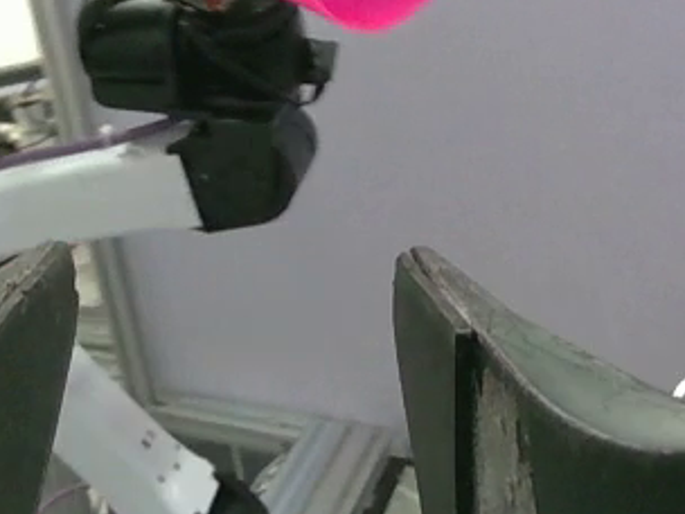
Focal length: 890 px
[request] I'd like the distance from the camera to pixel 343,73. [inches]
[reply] Estimated at 30.3 in.
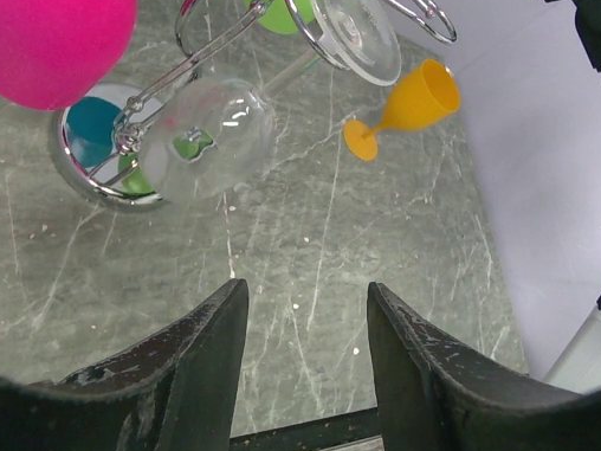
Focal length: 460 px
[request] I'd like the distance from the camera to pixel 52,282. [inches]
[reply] Estimated at 16.4 in.
